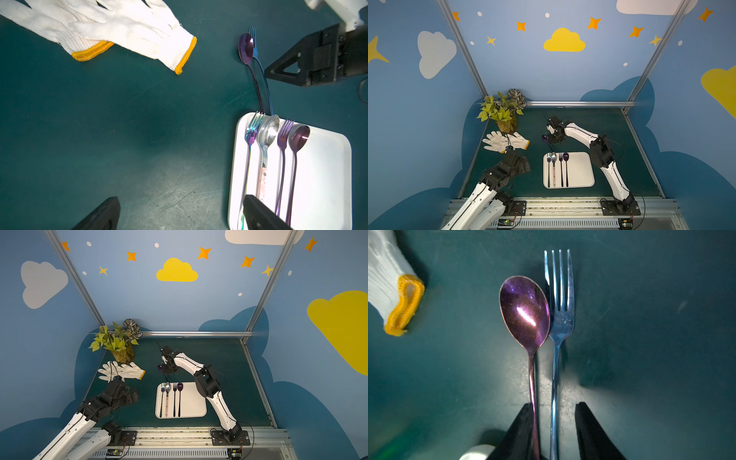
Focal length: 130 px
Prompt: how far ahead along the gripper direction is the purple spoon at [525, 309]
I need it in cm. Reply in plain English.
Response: Approximately 3.1 centimeters.

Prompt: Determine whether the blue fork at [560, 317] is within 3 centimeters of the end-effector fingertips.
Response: Nope.

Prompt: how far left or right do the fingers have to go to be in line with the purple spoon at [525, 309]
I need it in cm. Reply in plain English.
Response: 1.9 centimeters to the left, approximately.

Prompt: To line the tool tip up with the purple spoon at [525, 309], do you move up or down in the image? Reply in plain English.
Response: Go up.

